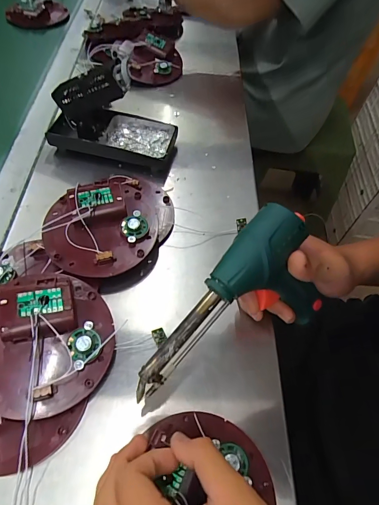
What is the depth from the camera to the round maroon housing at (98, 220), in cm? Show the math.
Edge pixels: (41, 227), (157, 227)
Actual size across the view ≈ 12.8 cm
Size in the image = 157 − 41 = 116 px
Focal length ≈ 330 px
Depth = focal length × actual size / size in the image = 330 × 12.8 / 116 = 36.4 cm
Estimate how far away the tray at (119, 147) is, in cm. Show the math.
Edge pixels: (53, 123), (174, 153)
Actual size across the view ≈ 17.4 cm
Size in the image = √((174 − 53)² + (153 − 123)²) = 125 px
Depth = focal length × actual size / size in the image = 330 × 17.4 / 125 = 45.9 cm
